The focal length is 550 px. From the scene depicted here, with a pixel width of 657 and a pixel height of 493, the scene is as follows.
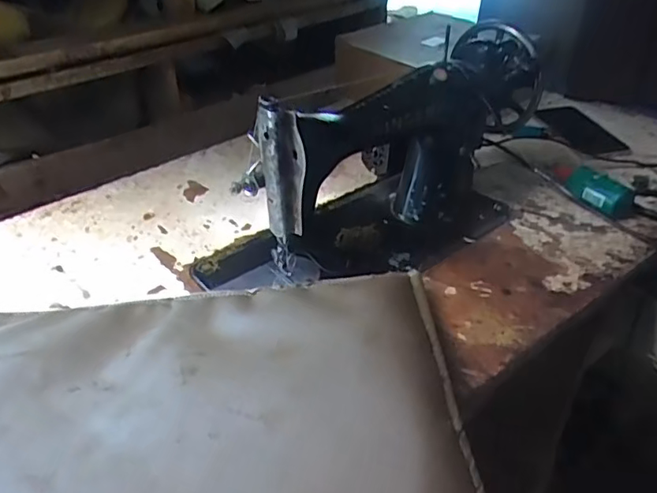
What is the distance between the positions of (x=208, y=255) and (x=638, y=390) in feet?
3.028

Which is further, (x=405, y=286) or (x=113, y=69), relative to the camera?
(x=113, y=69)

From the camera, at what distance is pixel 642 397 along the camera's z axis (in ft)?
3.644

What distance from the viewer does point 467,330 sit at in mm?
535

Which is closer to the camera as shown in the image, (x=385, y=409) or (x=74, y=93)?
(x=385, y=409)

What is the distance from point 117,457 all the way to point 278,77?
780mm

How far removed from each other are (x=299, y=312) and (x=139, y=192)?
37.4 centimetres

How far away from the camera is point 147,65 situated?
0.834m

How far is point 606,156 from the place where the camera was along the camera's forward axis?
81.1 centimetres

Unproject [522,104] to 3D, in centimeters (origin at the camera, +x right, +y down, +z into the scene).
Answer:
(23.4, -17.1, 66.9)

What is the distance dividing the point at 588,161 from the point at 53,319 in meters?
0.724

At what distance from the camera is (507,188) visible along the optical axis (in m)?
0.751

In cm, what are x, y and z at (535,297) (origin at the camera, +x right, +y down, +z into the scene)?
(21.5, 5.3, 57.5)

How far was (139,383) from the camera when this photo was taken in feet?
1.469

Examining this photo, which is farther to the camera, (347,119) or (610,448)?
(610,448)

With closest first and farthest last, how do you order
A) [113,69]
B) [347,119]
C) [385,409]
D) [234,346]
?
[385,409], [234,346], [347,119], [113,69]

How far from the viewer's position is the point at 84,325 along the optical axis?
515mm

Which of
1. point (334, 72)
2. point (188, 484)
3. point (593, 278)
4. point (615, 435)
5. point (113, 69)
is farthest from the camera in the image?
point (615, 435)

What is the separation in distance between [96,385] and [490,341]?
351 mm

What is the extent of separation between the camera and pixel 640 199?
722 millimetres

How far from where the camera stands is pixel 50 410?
429mm

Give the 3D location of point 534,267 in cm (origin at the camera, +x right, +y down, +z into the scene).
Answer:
(22.9, 2.3, 61.7)

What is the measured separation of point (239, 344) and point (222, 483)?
0.138m
